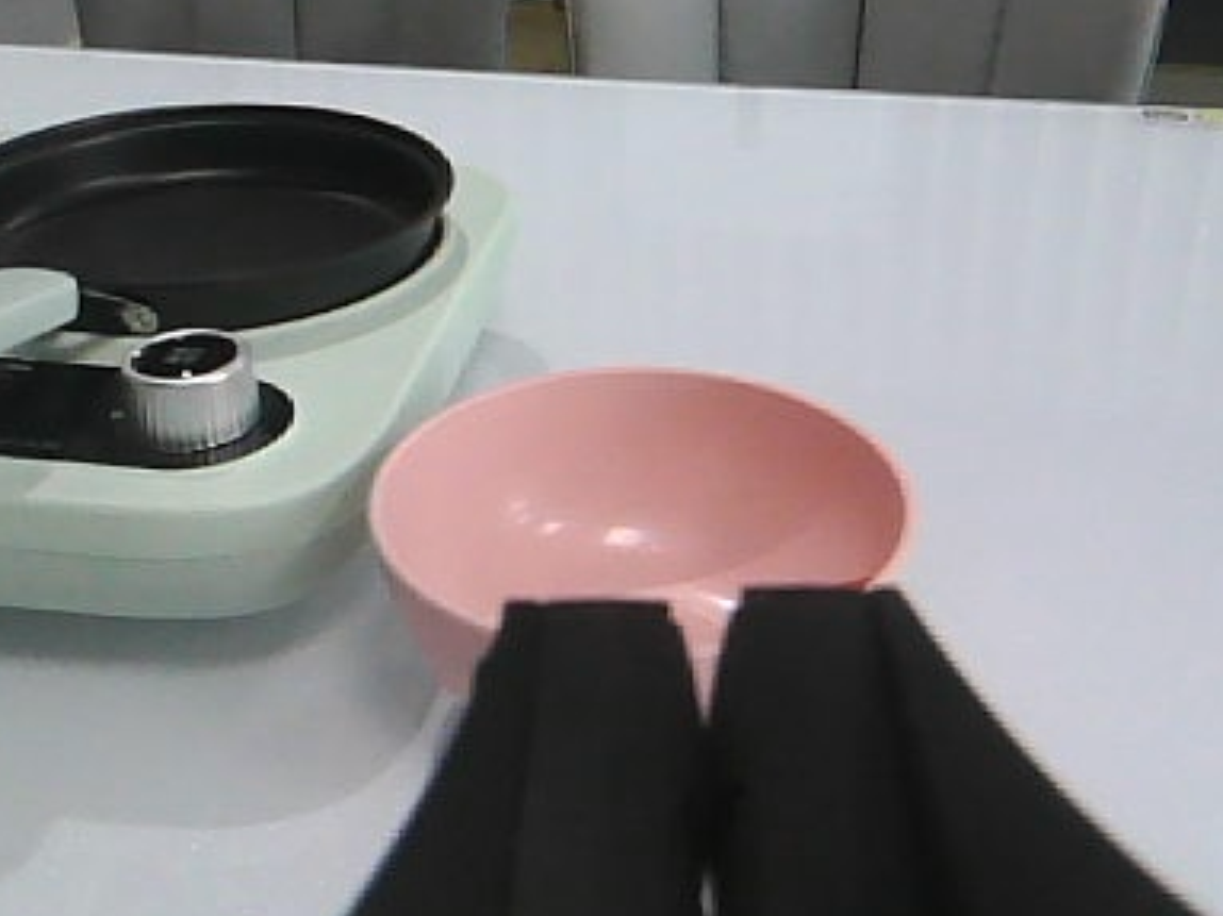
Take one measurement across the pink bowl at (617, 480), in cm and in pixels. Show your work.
Physical size: about 12.8 cm
Opposite edges: (375, 535), (908, 521)
Apparent size = sqrt((908 - 375)^2 + (535 - 521)^2) = 533 px
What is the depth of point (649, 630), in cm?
10.7
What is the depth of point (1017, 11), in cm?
128.2
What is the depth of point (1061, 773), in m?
0.385
